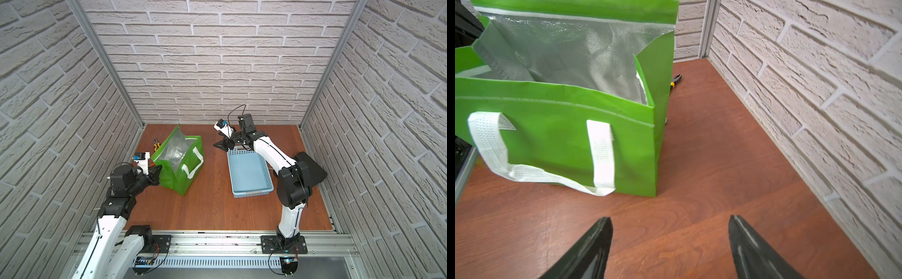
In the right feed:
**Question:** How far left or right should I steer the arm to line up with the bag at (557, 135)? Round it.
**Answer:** left: 15 cm

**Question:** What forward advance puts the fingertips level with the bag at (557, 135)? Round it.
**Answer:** 12 cm

